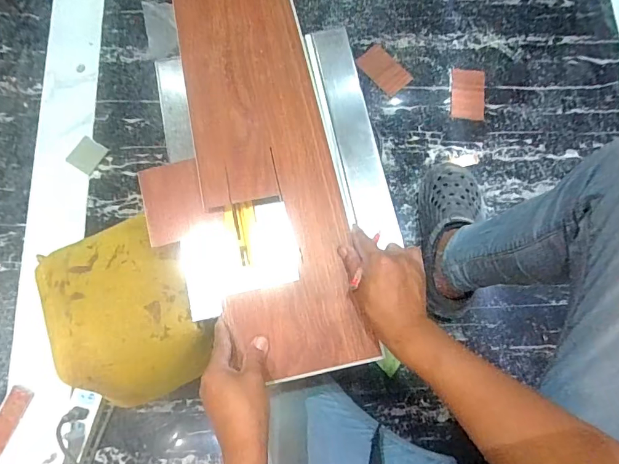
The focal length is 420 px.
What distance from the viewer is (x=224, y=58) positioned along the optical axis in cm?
60.6

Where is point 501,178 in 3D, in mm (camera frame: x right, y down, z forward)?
(384, -106, 834)

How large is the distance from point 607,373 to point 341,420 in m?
0.33

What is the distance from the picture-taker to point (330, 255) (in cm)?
53.1

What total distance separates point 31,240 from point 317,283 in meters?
0.61

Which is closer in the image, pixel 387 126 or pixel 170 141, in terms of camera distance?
pixel 170 141

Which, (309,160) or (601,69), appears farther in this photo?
(601,69)

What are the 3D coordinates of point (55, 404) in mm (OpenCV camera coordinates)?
(-448, 303, 736)

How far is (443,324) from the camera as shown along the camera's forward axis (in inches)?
31.04

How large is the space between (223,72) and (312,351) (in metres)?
0.41

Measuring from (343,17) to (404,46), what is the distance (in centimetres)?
15.1

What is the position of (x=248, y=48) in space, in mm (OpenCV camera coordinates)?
(-90, -269, 612)

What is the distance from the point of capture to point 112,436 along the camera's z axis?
0.73 meters

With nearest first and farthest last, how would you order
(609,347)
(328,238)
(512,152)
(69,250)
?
1. (609,347)
2. (328,238)
3. (69,250)
4. (512,152)

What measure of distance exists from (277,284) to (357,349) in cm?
12.6

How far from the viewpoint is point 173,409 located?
74.6 centimetres

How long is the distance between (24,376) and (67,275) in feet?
1.06

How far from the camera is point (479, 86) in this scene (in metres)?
0.86

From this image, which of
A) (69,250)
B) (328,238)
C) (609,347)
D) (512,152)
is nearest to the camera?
(609,347)

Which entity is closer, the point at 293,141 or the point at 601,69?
the point at 293,141

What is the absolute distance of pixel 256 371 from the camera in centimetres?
46.7

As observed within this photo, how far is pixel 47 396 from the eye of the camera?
2.426 feet

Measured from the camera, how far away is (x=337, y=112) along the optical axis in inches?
23.53
